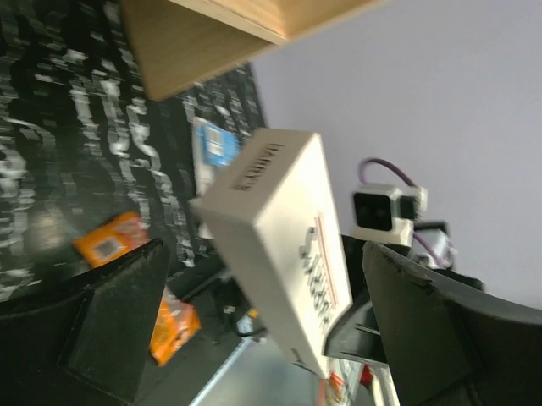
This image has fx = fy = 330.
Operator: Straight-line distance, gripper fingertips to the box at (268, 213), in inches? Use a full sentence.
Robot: From the fingertips, the distance to the box at (268, 213) comes to 1.3 in.
